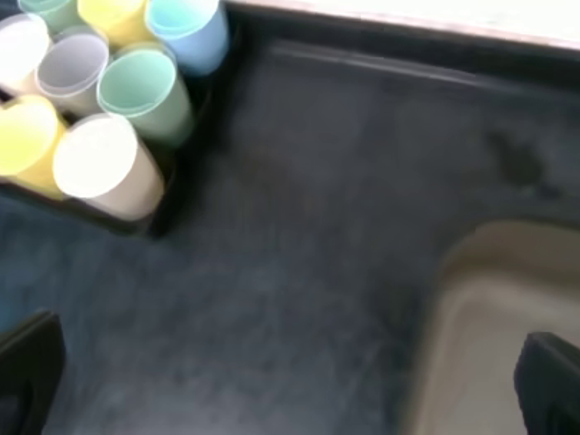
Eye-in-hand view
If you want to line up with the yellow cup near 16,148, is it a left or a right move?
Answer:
left
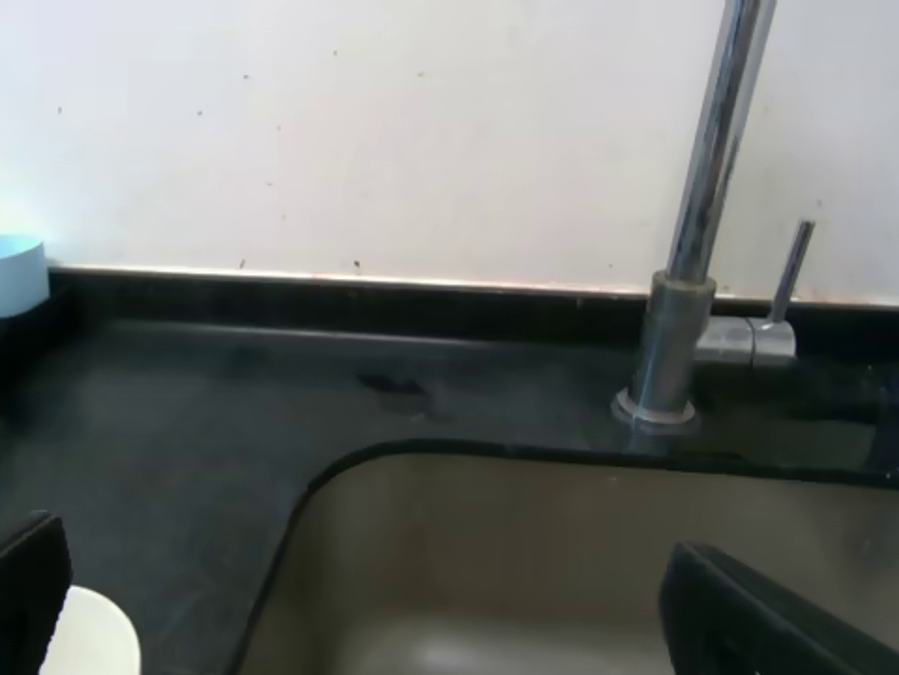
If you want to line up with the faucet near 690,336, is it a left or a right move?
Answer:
right
